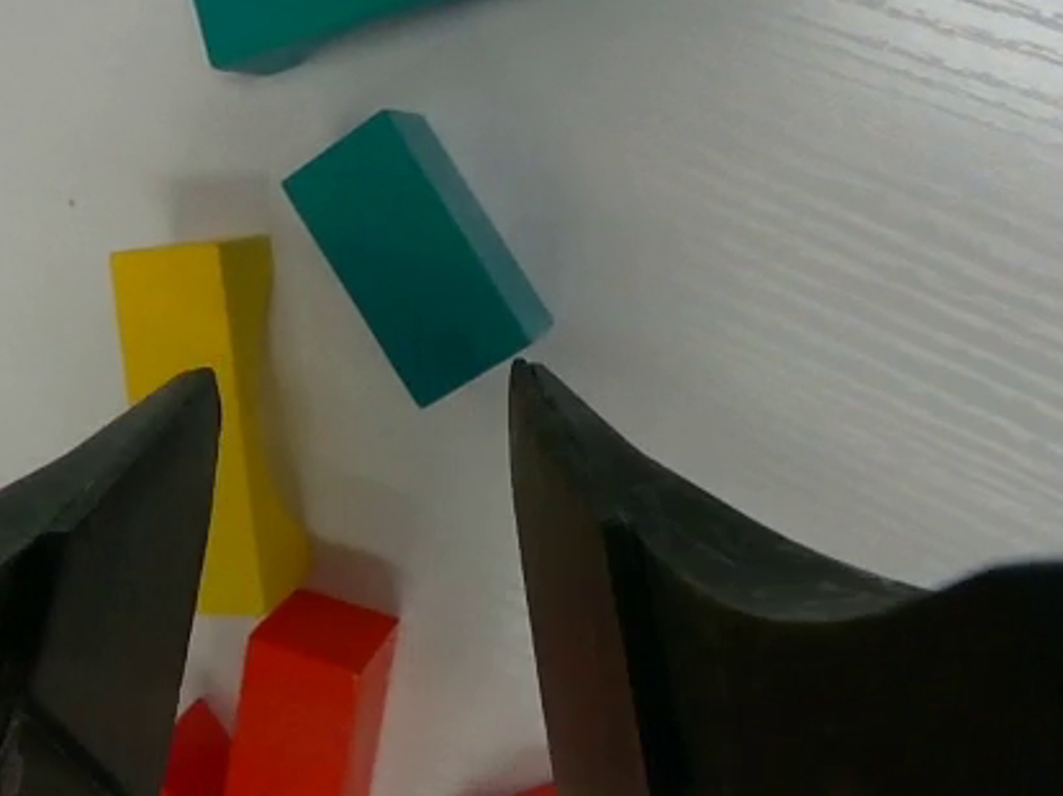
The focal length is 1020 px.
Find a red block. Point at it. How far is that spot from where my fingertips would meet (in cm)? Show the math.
Where the fingertips would meet: pixel (362, 390), depth ≈ 14.9 cm
Red block: pixel (322, 656), depth ≈ 20.0 cm
Forward = object depth - fingertip depth = 20.0 - 14.9 = 5.1 cm
Right of the fingertips ≈ -1.0 cm
Down from the fingertips ≈ 5.9 cm
Distance = sqrt(forward^2 + right^2 + down^2) = sqrt(5.1^2 + (-1.0)^2 + 5.9^2) = 7.9 cm
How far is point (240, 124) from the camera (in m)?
0.217
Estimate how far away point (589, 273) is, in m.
0.198
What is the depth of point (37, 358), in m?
0.239
